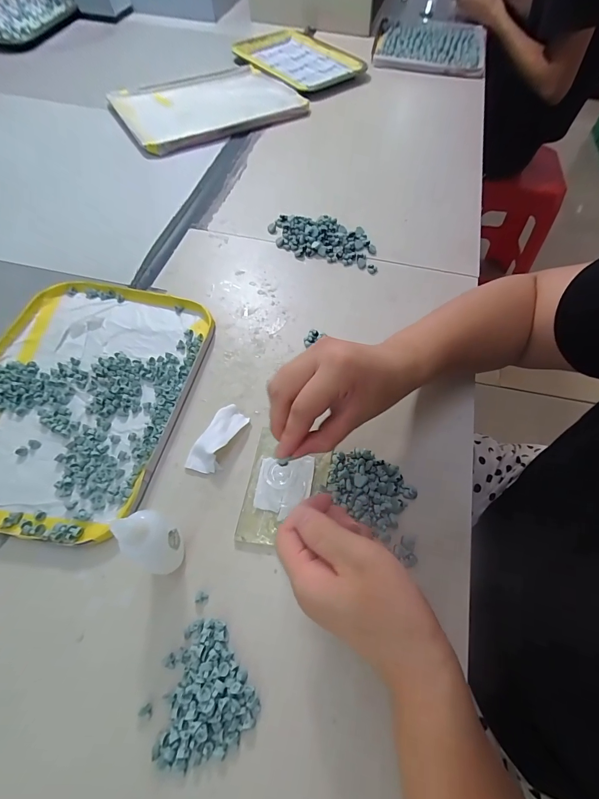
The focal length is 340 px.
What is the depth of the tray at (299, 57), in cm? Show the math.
Edge pixels: (233, 46), (366, 70)
Real span ≈ 28.1 cm
Span in the image = √((366 - 233)² + (70 - 46)²) = 135 px
Depth = focal length × real span / span in the image = 340 × 28.1 / 135 = 70.8 cm
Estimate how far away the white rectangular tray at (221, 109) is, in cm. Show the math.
Edge pixels: (126, 129), (300, 94)
Real span ≈ 31.8 cm
Span in the image = √((300 - 126)² + (129 - 94)²) = 177 px
Depth = focal length × real span / span in the image = 340 × 31.8 / 177 = 61.1 cm
